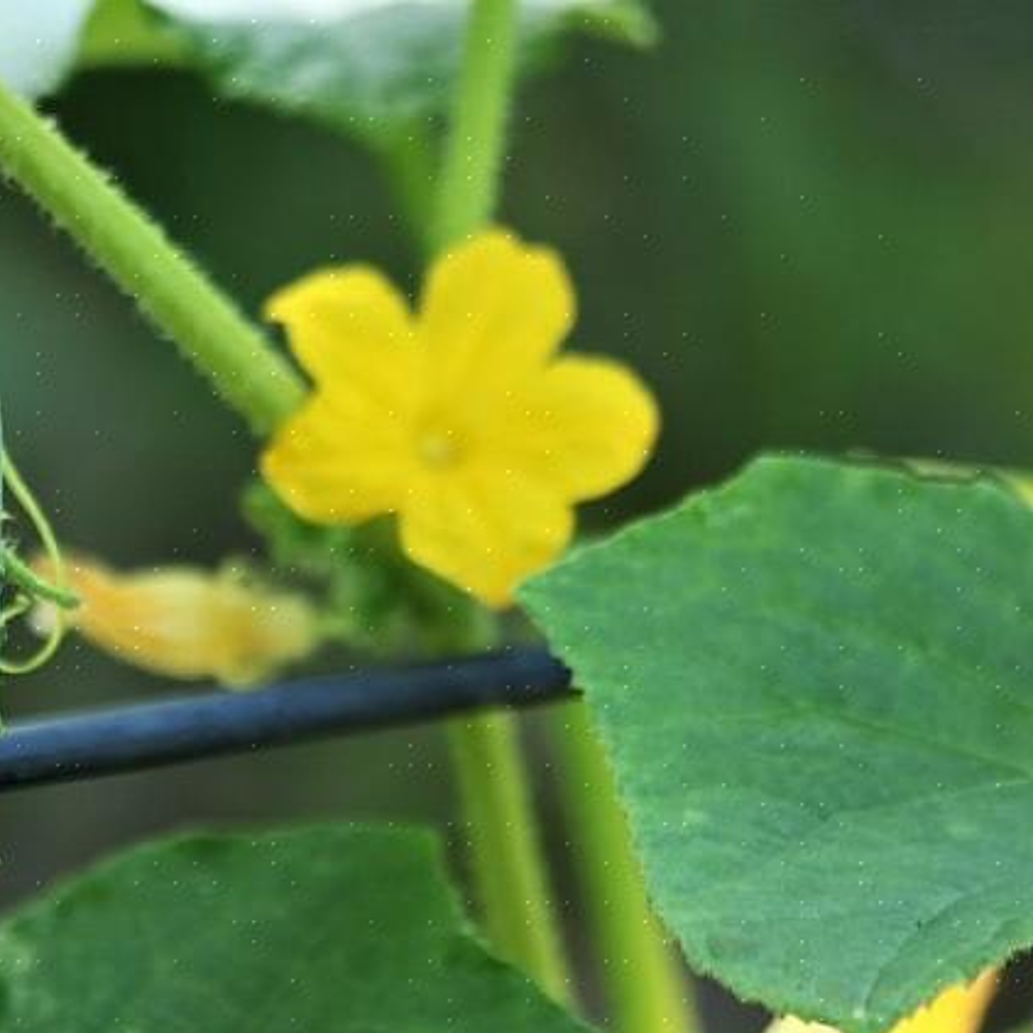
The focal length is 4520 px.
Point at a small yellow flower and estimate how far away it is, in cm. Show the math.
Pixel: (454, 412)
Opposite edges: (268, 309), (635, 471)
Size in the image = sqrt((635 - 268)^2 + (471 - 309)^2) = 401 px
True size: about 5.2 cm
Distance from the camera = focal length * true size / size in the image = 4520 * 5.2 / 401 = 58.6 cm
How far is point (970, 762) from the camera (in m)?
0.53
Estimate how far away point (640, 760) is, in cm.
51.3
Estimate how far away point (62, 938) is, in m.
0.57
